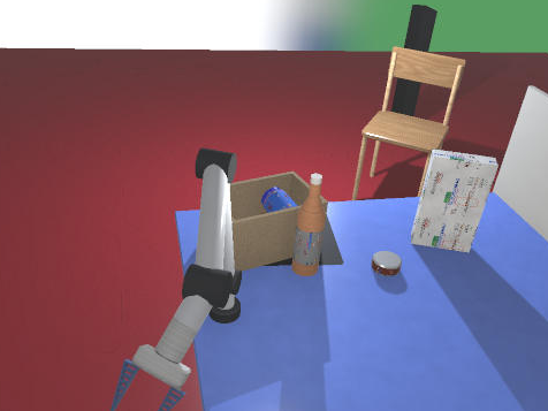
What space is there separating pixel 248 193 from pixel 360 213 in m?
0.427

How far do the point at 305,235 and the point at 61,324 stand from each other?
1360 mm

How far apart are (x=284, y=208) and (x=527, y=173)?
2.933 ft

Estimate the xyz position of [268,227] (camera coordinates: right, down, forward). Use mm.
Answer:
(-14, 60, 1494)

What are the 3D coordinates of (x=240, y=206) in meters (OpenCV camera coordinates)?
(-0.103, 0.004, 1.655)

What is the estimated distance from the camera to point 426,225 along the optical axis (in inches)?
65.52

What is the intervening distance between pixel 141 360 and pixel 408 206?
1.288 metres

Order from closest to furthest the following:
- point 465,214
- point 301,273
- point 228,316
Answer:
1. point 228,316
2. point 301,273
3. point 465,214

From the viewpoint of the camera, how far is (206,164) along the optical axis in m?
1.039

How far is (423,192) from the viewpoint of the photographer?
1639mm

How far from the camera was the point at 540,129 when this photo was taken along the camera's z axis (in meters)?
1.791

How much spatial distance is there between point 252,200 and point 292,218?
0.195 m

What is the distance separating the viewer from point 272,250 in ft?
5.070

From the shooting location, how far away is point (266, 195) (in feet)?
5.340

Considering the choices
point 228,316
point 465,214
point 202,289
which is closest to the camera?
point 202,289

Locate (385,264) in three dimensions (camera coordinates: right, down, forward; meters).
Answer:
(0.318, 0.168, 1.547)

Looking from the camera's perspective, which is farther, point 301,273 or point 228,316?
point 301,273

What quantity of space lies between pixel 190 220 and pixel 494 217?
3.430ft

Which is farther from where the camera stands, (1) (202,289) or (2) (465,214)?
(2) (465,214)

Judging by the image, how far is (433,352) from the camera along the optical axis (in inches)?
51.50

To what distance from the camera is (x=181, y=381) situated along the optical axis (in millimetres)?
832

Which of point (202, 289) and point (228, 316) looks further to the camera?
point (228, 316)

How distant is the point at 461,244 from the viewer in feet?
5.503
